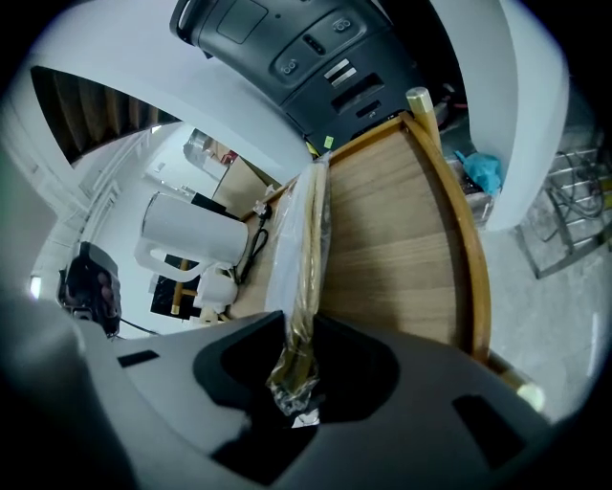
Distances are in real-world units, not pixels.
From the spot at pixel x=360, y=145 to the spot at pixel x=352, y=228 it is 12.2 cm.
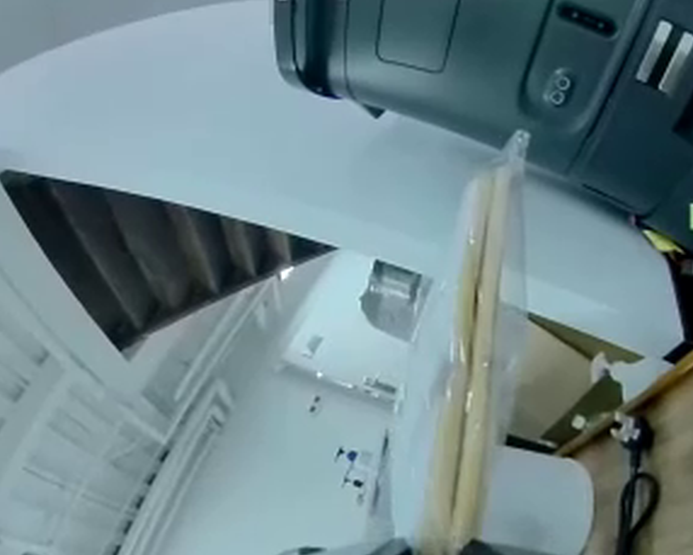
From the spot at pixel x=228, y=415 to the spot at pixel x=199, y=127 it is 299.0 cm.
